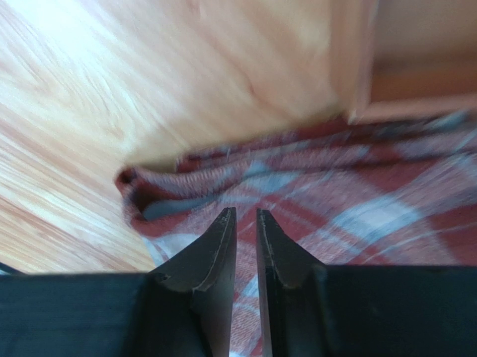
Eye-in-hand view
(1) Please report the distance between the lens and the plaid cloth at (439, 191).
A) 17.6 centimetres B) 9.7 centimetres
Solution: A
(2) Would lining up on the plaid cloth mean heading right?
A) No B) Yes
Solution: B
